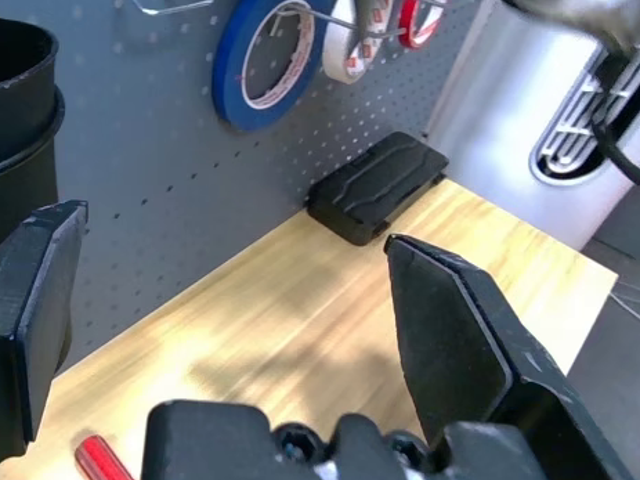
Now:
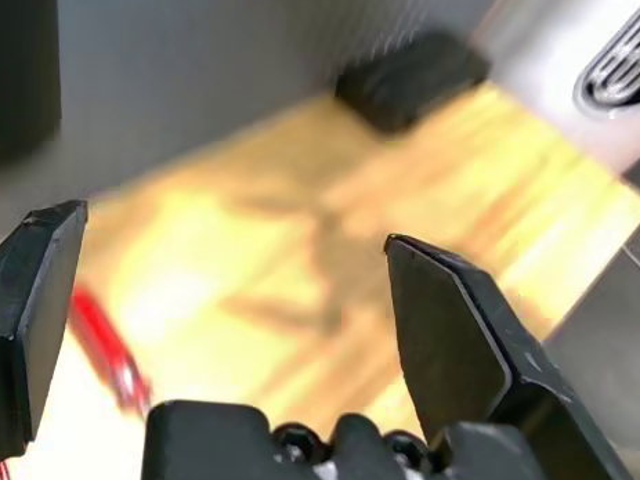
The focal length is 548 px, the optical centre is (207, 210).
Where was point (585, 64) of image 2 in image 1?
[533, 143]
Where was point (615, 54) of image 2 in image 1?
[559, 130]
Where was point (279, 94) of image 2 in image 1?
[257, 221]
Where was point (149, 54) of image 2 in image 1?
[137, 215]
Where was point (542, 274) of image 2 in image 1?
hidden
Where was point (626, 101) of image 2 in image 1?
[580, 169]
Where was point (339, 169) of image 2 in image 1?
[321, 281]
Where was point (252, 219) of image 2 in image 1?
[246, 341]
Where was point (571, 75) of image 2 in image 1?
[525, 150]
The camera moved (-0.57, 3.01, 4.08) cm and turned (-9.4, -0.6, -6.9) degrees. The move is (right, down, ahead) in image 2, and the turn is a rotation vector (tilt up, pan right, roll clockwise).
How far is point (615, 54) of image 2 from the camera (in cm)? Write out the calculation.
Same point in image 1: (559, 130)
Lens distortion: too large to triangulate
Depth ≈ 81.5 cm
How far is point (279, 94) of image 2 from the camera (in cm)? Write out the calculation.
Same point in image 1: (257, 221)
Lens distortion: small
With the camera's turn undone = (257, 221) rotated by (9.4, 0.6, 6.9) degrees = (267, 137)
Shift in y = 137 - 94 = 43 px
Pixels from centre = 137 - 210 = -73 px
Depth = (focal length · move down - pixels from centre · move ahead) / shift = (548 · 3.01 - (-73) · 4.08) / 43 = (1649.48 - (-297.84)) / 43 = 1947.32 / 43 = 45.3 cm
